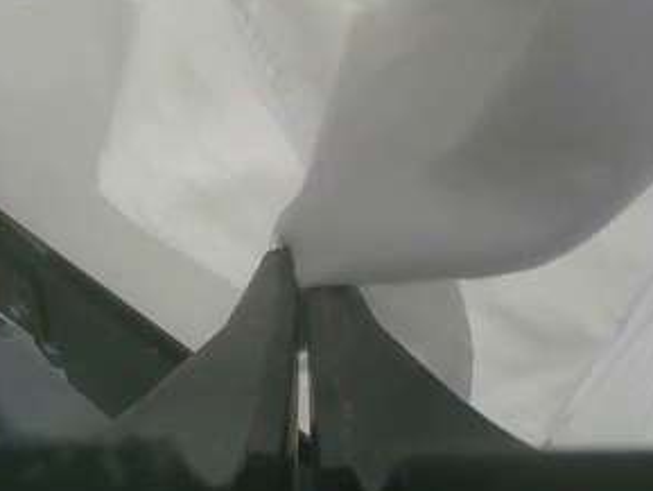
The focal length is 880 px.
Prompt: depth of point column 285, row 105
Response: 0.229 m

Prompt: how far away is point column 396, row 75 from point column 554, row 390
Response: 0.123 m

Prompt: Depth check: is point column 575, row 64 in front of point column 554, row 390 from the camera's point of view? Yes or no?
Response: Yes

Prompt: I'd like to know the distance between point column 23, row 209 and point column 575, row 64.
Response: 0.391 m

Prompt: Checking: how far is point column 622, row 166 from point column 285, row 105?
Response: 0.089 m

